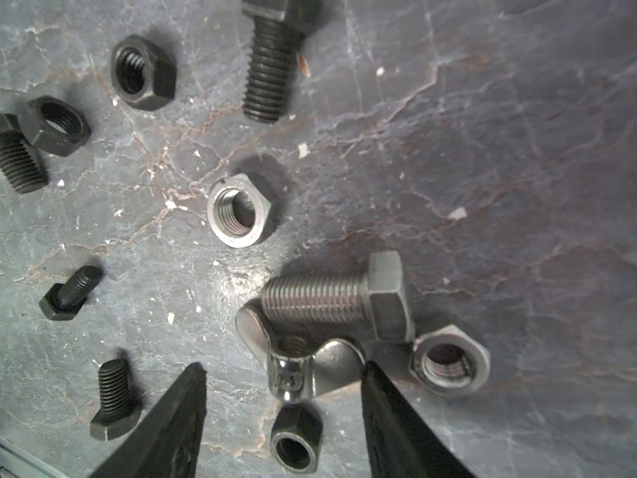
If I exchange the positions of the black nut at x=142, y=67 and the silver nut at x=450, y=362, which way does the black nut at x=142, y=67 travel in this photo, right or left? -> right
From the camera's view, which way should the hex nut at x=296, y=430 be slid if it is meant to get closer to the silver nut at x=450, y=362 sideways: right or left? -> right
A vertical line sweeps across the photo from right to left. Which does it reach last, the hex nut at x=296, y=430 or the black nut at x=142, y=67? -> the black nut
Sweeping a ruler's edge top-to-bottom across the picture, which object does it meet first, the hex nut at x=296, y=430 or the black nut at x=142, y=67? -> the black nut
